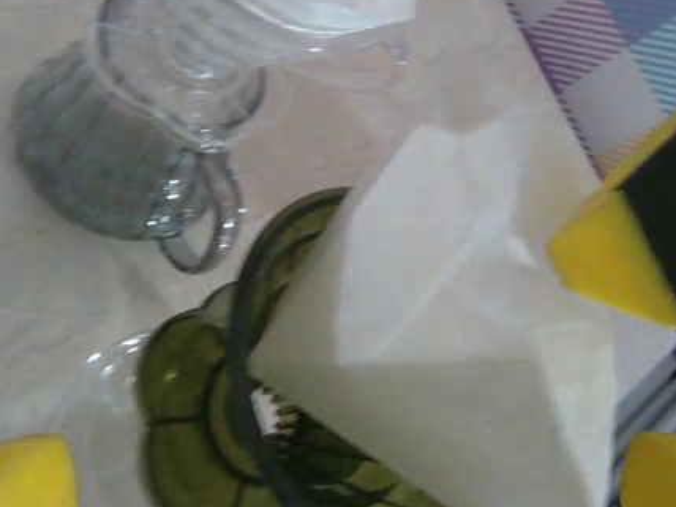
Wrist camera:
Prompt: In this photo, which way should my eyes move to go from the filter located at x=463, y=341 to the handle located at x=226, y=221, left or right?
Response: left

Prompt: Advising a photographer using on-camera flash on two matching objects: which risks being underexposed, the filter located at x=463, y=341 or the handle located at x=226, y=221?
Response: the handle

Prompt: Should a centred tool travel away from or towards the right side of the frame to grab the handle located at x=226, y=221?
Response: away from

